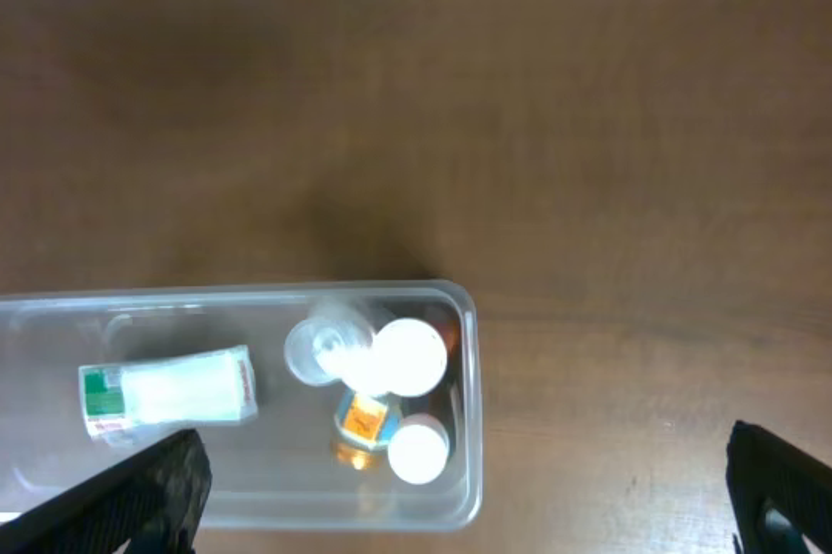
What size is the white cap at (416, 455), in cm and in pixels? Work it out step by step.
Physical size ≈ 3.4 cm
Edges: (404, 480), (435, 418)
Size in the image = √((435 − 404)² + (480 − 418)²) = 69 px
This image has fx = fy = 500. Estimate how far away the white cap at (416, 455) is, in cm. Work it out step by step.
Distance = focal length × physical size / size in the image = 500 × 3.4 / 69 = 24.6 cm
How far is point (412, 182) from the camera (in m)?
0.376
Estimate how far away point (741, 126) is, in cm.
35.4
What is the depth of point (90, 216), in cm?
40.2
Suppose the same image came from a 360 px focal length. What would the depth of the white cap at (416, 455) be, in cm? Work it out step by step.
Distance = focal length × physical size / size in the image = 360 × 3.4 / 69 = 17.7 cm
